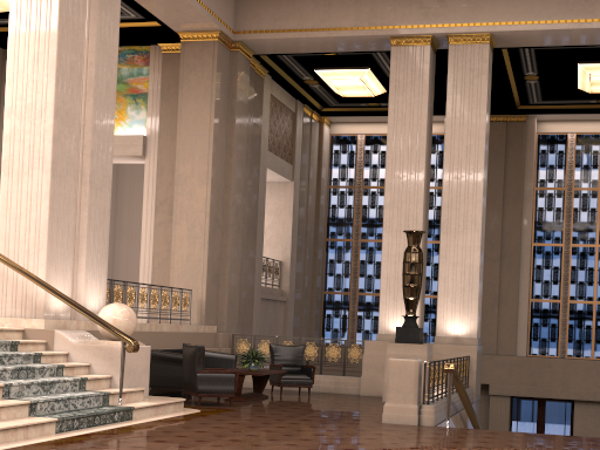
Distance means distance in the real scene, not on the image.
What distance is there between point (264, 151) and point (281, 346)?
17.9 feet

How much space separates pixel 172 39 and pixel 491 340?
10.4 m

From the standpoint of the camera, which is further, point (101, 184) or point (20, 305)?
point (101, 184)

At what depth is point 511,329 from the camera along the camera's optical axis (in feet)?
79.2

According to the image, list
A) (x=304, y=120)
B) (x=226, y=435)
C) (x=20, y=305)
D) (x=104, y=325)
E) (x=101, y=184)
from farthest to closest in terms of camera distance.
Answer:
1. (x=304, y=120)
2. (x=101, y=184)
3. (x=20, y=305)
4. (x=104, y=325)
5. (x=226, y=435)

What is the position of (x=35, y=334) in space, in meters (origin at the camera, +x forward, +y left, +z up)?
(12.71, 3.28, -1.36)

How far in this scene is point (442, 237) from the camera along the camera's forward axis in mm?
18032

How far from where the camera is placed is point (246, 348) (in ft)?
61.9

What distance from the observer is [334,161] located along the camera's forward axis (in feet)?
86.4

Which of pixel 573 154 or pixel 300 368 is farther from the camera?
pixel 573 154

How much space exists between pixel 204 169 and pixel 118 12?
4338mm

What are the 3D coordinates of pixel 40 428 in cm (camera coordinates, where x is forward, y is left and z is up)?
(955, 244, -191)

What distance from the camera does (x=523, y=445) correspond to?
35.3ft

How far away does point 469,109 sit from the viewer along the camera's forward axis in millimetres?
18157

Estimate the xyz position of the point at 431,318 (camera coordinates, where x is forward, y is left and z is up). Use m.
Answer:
(25.27, -3.24, -2.29)

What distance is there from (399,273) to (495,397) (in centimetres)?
701

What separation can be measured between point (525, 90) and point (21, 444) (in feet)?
54.2

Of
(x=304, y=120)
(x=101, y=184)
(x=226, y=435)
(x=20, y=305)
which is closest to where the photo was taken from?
(x=226, y=435)

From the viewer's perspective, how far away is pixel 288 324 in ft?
77.5

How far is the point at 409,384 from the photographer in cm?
1262

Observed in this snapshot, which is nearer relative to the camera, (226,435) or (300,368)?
(226,435)

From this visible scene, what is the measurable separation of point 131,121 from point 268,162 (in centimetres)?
342

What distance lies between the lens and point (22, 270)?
39.9 ft
